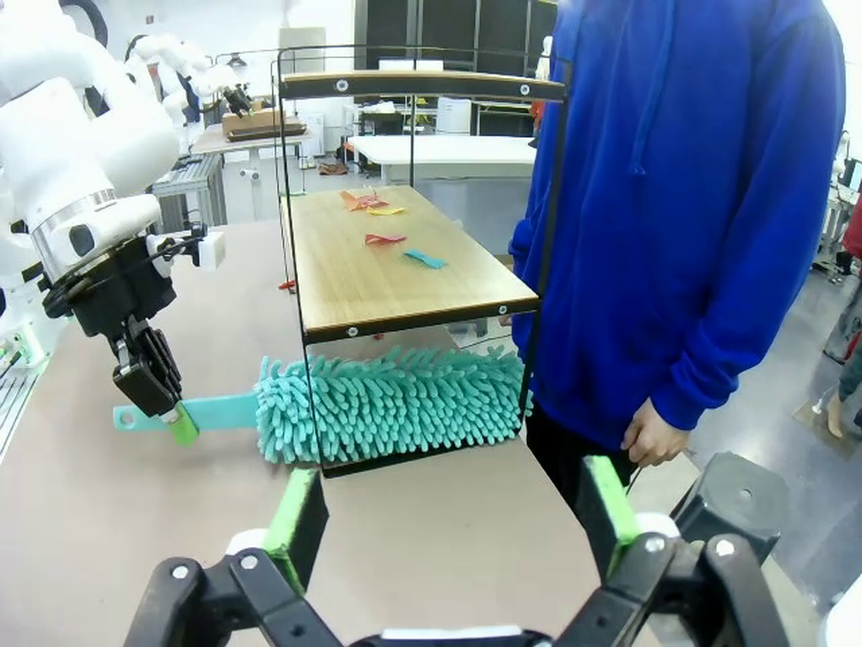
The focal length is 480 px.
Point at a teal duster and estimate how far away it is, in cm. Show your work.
Location: (389, 402)
Edges: (315, 359), (324, 461)
Apparent size = sqrt((324 - 315)^2 + (461 - 359)^2) = 102 px
Physical size ≈ 9.8 cm
Distance from the camera = focal length * physical size / apparent size = 480 * 9.8 / 102 = 46.1 cm
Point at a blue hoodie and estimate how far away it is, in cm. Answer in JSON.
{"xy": [672, 202], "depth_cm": 41.3}
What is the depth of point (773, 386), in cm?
192.5
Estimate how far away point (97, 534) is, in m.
0.346
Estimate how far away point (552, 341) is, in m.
0.606
